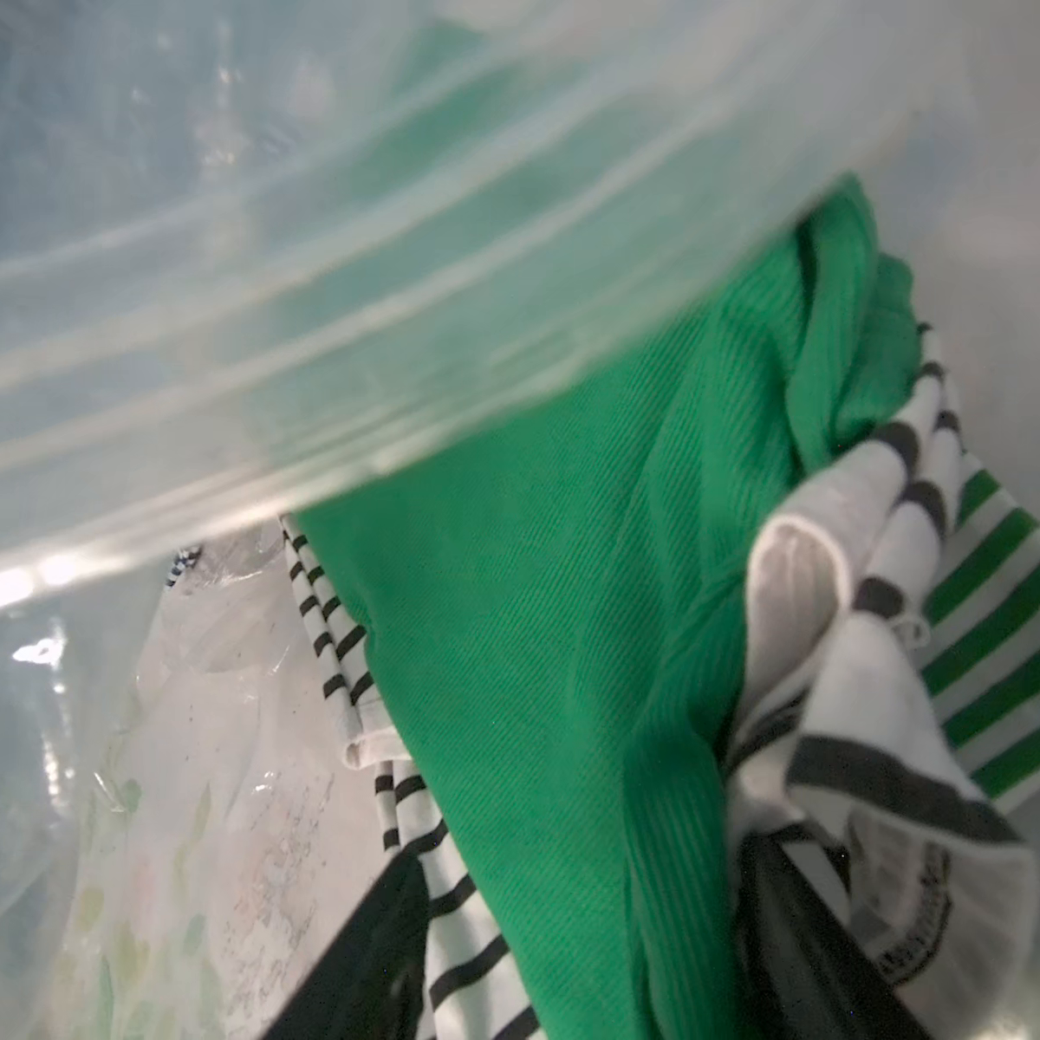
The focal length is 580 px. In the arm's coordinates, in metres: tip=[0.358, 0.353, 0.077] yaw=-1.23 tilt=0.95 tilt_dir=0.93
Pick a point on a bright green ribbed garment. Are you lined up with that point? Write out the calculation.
Bright green ribbed garment: at (536, 568)
Going straight down, the gripper lands at: (733, 818)
Gap right in the picture ≈ -0.034 m
Gap up in the picture ≈ 0.056 m
Picture right, in the arm's axes = (cos(yaw), sin(yaw)) = (cos(-1.23), sin(-1.23)) = (0.334, -0.942)
Picture up, in the arm's axes = (-sin(yaw), cos(yaw)) = (0.942, 0.334)
Move = gap right × picture right + gap up × picture up = -0.034 × (0.334, -0.942) + 0.056 × (0.942, 0.334) = (0.041, 0.051) m
Goal = tip + move = (0.358, 0.353) + (0.041, 0.051) = (0.399, 0.404) m
Length of the move = √(0.041² + 0.051²) = 0.065 m
Lined up (within 0.02 m)? 0.065 ≥ 0.02, so no
